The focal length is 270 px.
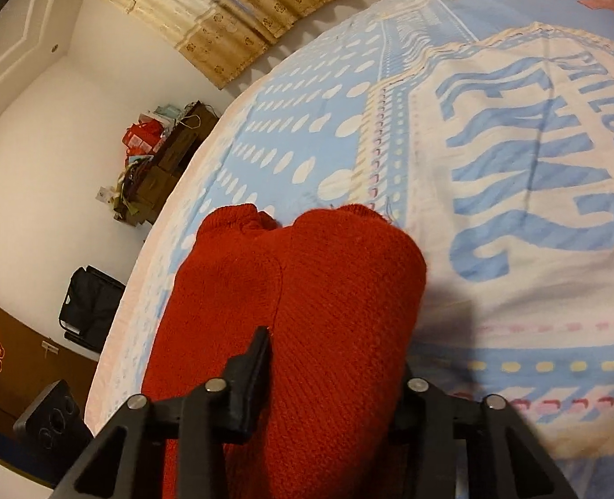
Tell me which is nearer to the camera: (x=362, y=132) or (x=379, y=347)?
(x=379, y=347)

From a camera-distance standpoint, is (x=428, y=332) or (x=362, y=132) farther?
(x=362, y=132)

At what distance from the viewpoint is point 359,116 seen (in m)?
0.221

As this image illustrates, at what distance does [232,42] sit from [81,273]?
2.030m

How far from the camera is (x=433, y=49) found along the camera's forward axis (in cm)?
19.7

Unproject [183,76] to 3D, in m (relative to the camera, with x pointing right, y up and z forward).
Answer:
(-1.084, 1.537, 1.839)

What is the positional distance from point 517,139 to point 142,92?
3006mm

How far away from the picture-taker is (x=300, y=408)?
73 mm

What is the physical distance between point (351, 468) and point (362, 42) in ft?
1.739

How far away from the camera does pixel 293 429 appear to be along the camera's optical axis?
70 millimetres

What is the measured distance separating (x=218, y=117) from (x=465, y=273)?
2.587 meters

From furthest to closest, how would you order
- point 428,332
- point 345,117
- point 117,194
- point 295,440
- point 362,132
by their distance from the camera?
point 117,194
point 345,117
point 362,132
point 428,332
point 295,440

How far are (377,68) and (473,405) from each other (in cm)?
32.4

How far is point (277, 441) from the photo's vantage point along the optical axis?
6.9 centimetres

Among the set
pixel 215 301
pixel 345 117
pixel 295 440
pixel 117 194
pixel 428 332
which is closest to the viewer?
pixel 295 440

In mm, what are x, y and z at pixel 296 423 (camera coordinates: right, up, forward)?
(-3, -53, 70)

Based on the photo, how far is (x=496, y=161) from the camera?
0.108 m

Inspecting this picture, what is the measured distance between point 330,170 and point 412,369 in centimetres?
15.7

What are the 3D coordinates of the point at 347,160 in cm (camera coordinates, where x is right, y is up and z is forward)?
(3.0, 6.7, 19.5)

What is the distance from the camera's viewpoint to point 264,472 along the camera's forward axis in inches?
2.54

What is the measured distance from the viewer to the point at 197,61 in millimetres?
1650

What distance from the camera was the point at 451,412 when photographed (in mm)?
60

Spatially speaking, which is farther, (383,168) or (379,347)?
(383,168)
